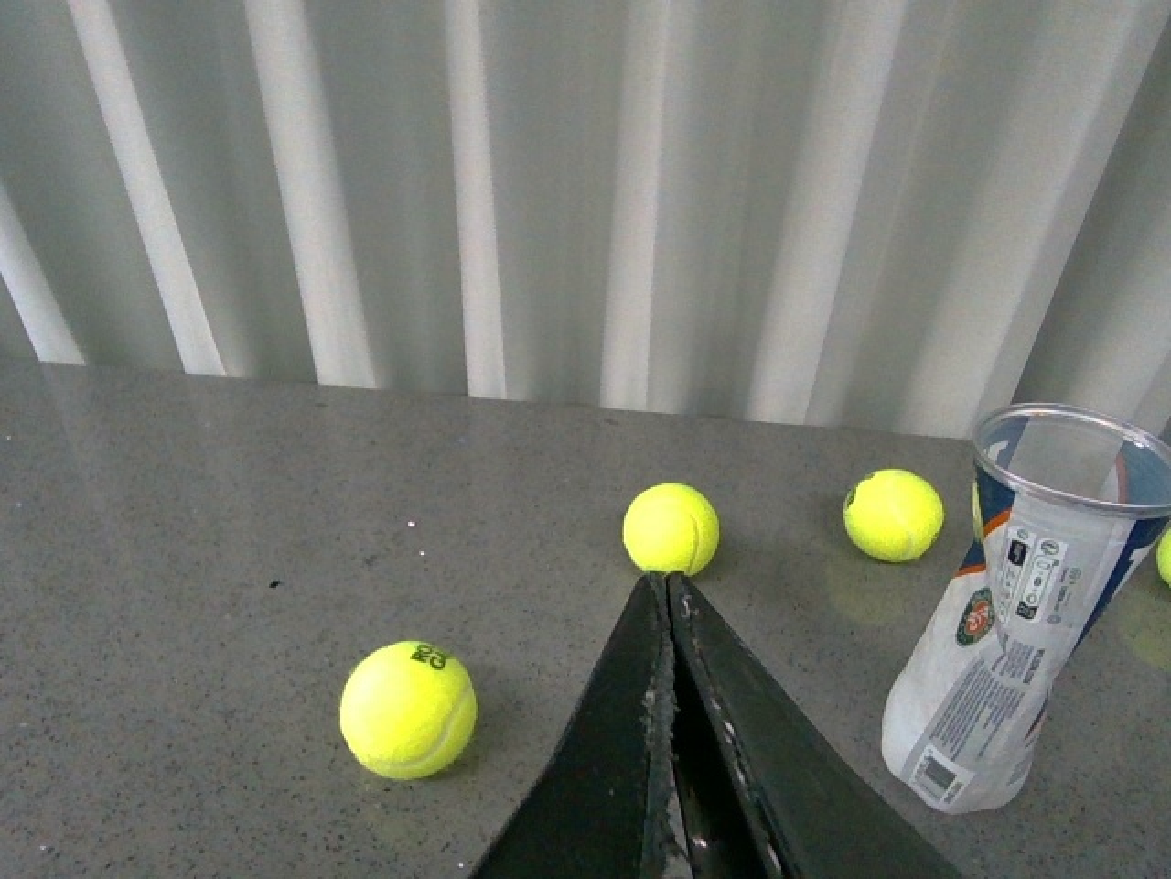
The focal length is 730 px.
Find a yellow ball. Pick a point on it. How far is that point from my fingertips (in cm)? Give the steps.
Where the fingertips would meet: at (648, 604), depth ≈ 10.2 cm
Yellow ball: at (408, 696), depth ≈ 34.5 cm
Ahead = object depth − fingertip depth = 34.5 − 10.2 = 24.3 cm
Right of the fingertips ≈ -9.2 cm
Down from the fingertips ≈ 9.5 cm
Distance = √(ahead² + right² + down²) = √(24.3² + (-9.2)² + 9.5²) = 27.7 cm
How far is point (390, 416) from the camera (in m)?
0.690
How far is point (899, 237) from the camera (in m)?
0.631
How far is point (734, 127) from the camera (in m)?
0.596
